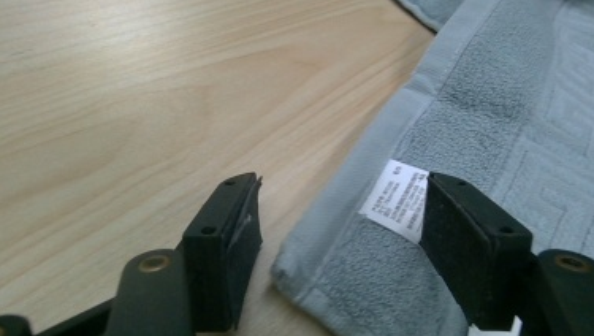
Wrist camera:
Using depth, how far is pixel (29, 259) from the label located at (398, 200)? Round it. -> 11 centimetres.
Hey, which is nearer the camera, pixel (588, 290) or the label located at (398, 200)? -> Pixel (588, 290).
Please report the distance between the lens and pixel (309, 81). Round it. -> 16 centimetres.
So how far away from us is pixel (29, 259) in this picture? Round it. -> 9 centimetres.
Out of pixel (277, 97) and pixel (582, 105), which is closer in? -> Pixel (277, 97).
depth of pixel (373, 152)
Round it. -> 12 centimetres.
